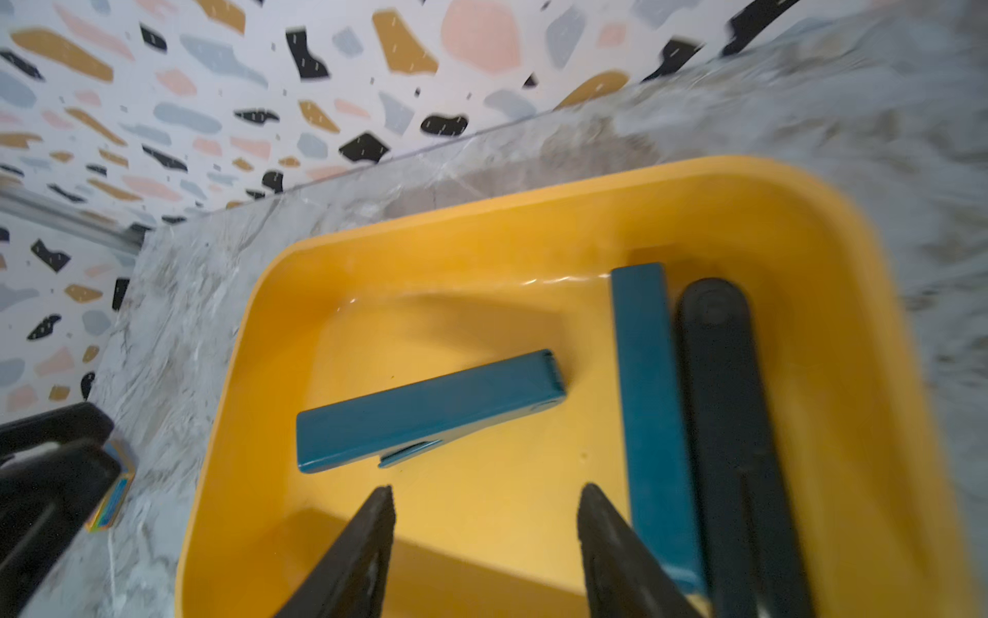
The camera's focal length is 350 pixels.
Relative to the hand, does the shallow yellow plastic storage box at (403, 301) fall on the left or right?
left
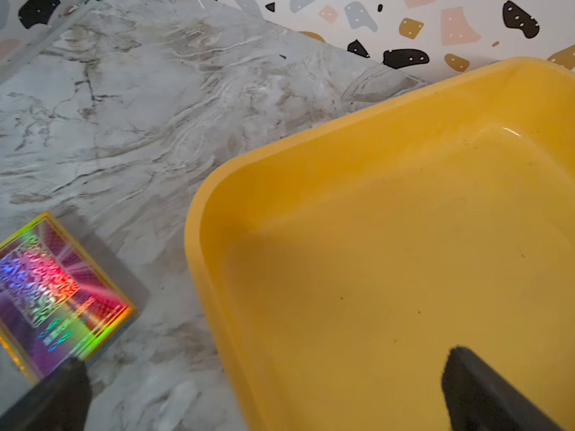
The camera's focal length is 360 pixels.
Relative to the hand, does the shallow yellow plastic tray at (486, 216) fall on the left or right?
right
